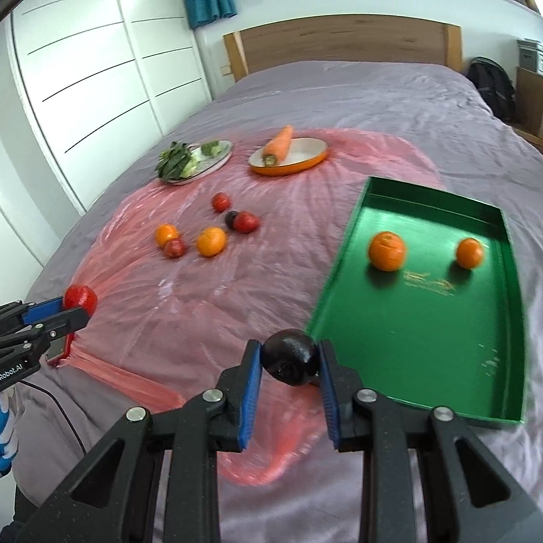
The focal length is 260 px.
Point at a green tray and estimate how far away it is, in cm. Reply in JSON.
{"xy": [413, 329], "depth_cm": 23.2}
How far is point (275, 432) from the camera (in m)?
0.190
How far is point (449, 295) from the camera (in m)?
0.245
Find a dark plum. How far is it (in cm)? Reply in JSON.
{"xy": [290, 351], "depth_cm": 10.9}
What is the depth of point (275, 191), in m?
0.414
